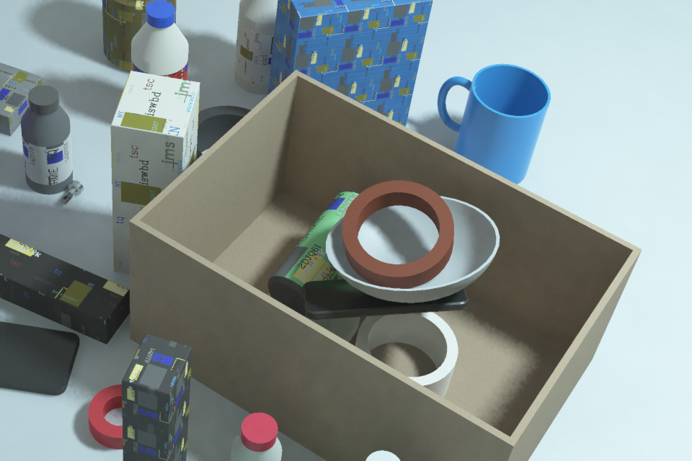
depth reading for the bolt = 4.3 feet.
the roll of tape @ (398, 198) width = 0.3 feet.
